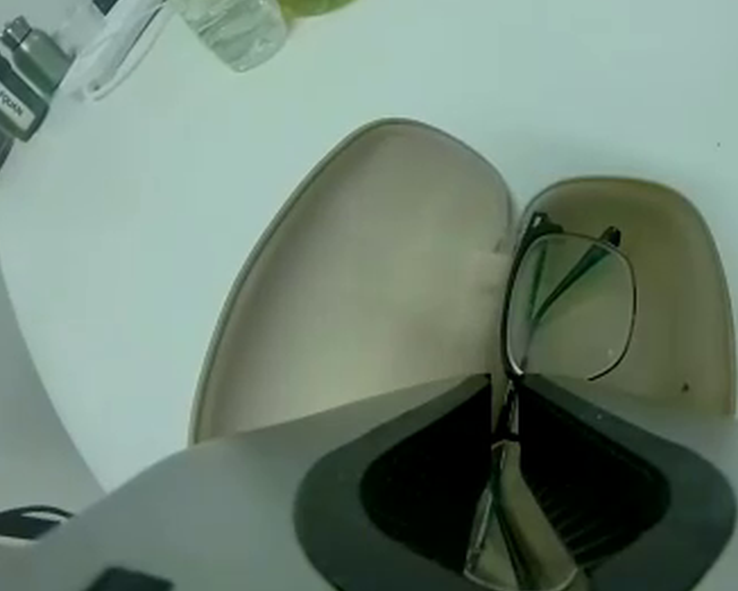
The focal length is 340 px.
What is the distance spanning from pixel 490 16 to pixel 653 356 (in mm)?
242

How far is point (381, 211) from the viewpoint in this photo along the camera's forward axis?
13.5cm

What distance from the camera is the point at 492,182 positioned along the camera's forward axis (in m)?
0.132

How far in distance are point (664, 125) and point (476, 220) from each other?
12.6cm

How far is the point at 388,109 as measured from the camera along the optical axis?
0.626 ft

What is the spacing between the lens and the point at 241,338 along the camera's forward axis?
0.388 ft

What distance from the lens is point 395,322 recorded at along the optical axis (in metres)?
0.140

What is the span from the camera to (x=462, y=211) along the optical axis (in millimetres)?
134

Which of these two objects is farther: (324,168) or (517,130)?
(517,130)

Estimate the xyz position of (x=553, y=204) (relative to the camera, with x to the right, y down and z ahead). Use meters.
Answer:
(0.070, -0.034, 0.116)

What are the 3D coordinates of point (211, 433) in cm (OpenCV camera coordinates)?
(-5.1, 4.4, 11.4)

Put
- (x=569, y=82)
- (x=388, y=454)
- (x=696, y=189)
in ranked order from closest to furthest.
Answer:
(x=388, y=454) < (x=696, y=189) < (x=569, y=82)

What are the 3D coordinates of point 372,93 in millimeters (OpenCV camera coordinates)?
(-5, -126, 199)

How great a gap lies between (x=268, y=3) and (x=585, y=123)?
0.258 m

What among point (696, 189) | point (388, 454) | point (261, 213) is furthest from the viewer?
point (261, 213)

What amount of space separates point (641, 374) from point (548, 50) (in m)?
0.198

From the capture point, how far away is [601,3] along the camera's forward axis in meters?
0.147

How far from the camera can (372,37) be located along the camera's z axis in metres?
0.215

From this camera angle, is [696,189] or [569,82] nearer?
[696,189]

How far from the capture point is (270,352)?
12.7 centimetres

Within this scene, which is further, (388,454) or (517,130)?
(517,130)

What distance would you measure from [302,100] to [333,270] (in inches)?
6.02

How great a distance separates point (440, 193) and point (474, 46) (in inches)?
5.25
